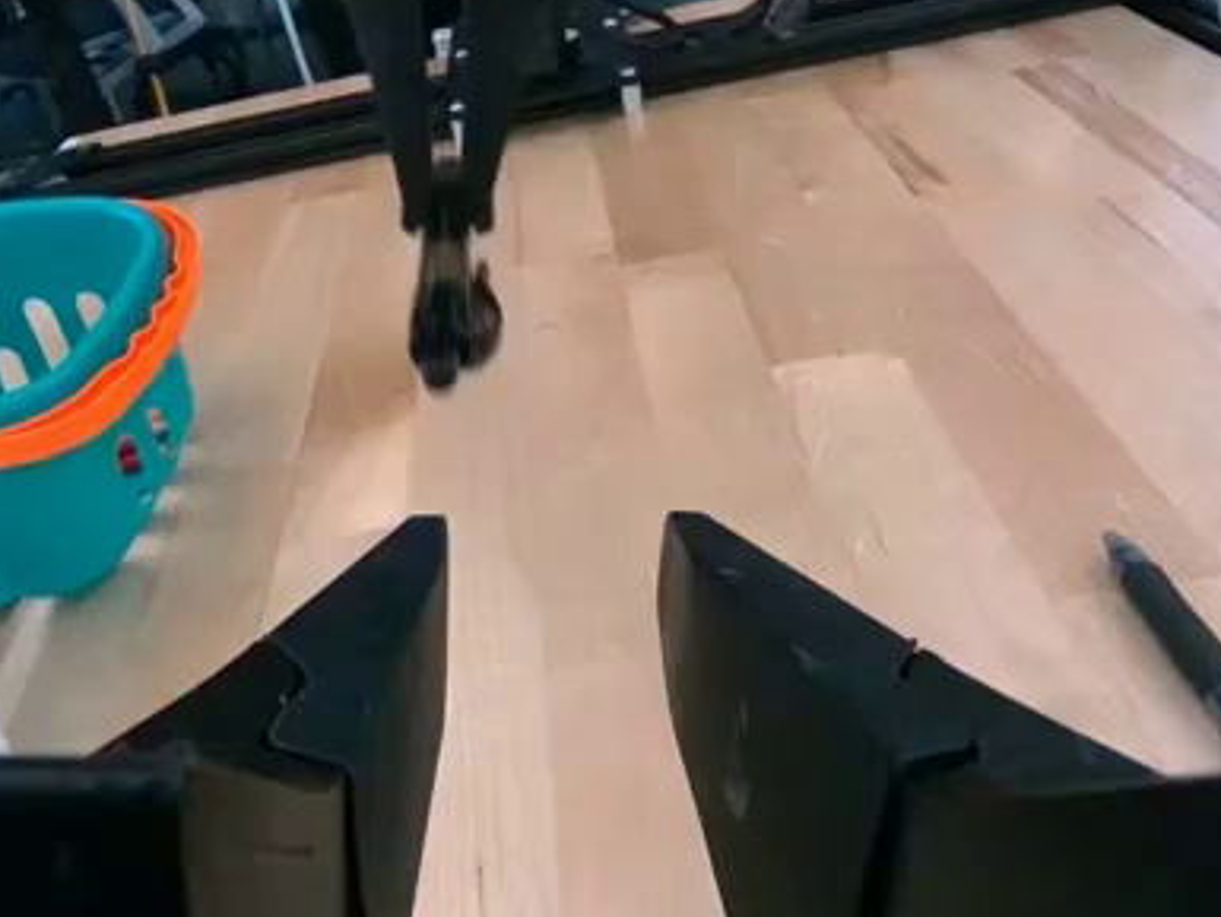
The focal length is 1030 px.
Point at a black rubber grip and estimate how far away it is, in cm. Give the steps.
Location: (1206, 667)
Endpoints: (1131, 559), (1219, 683)
Size in pixels = sqrt((1219 - 1131)^2 + (683 - 559)^2) = 152 px
Physical size ≈ 3.8 cm
Distance from the camera = focal length * physical size / size in pixels = 1030 * 3.8 / 152 = 25.8 cm
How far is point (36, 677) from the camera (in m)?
0.34
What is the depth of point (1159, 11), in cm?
59.3
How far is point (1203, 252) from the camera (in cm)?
40.0
